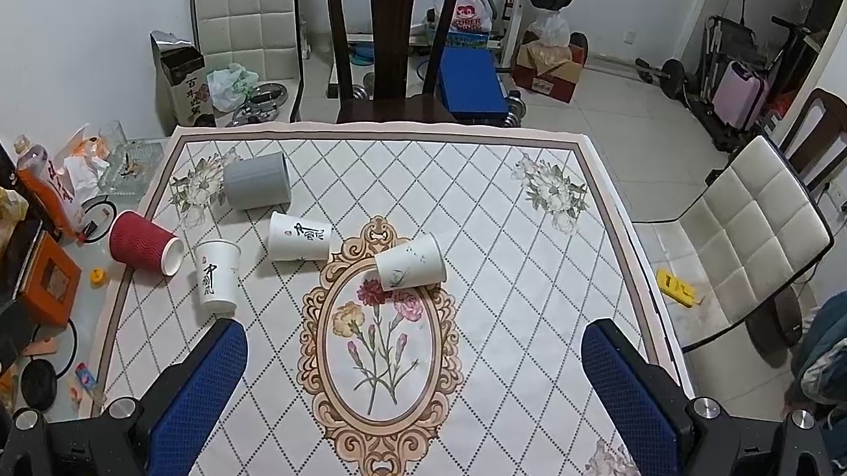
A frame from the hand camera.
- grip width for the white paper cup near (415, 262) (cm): 6.2
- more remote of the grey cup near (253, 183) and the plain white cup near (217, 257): grey cup
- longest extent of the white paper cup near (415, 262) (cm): 9.0
